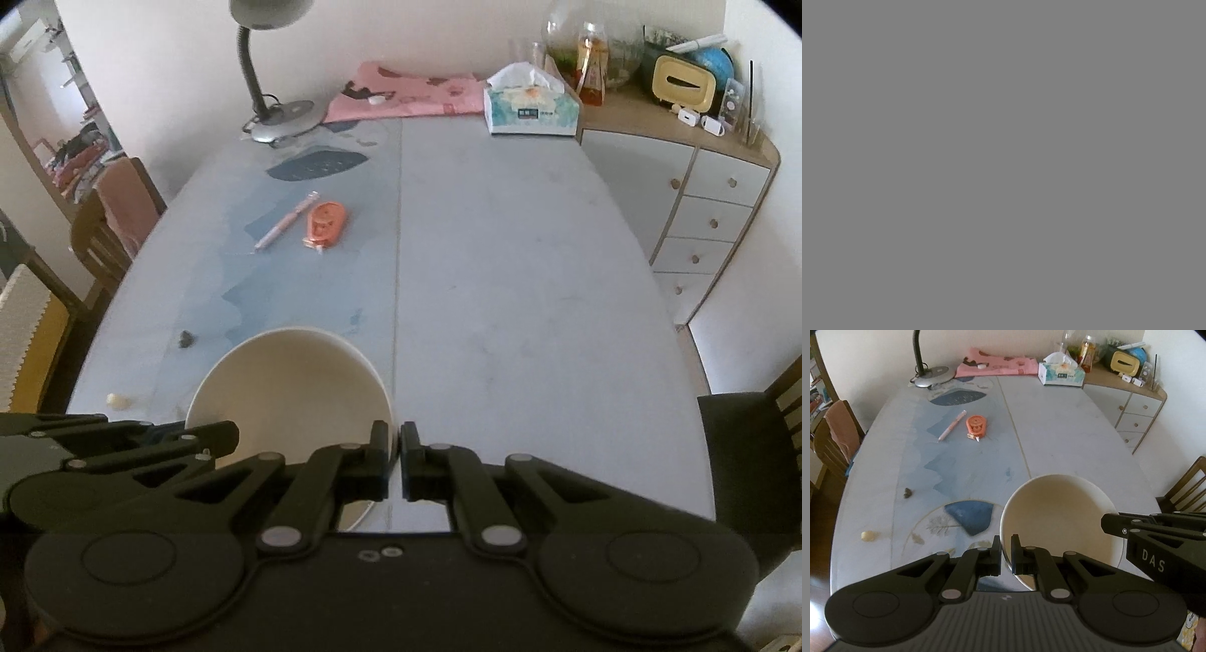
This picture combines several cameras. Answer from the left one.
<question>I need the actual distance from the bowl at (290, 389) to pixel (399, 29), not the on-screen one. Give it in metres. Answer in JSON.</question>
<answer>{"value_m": 0.920}</answer>
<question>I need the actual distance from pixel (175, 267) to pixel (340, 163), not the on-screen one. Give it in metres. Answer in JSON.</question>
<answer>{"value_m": 0.327}</answer>
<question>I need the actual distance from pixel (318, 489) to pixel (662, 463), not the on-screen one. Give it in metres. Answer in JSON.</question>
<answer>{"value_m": 0.334}</answer>
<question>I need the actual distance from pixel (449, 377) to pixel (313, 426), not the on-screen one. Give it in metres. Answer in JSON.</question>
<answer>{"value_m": 0.182}</answer>
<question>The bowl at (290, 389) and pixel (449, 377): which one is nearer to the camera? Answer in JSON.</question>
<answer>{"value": "bowl at (290, 389)"}</answer>
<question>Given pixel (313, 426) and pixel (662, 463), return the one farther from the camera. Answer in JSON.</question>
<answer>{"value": "pixel (662, 463)"}</answer>
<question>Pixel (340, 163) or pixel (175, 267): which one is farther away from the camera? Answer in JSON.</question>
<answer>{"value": "pixel (340, 163)"}</answer>
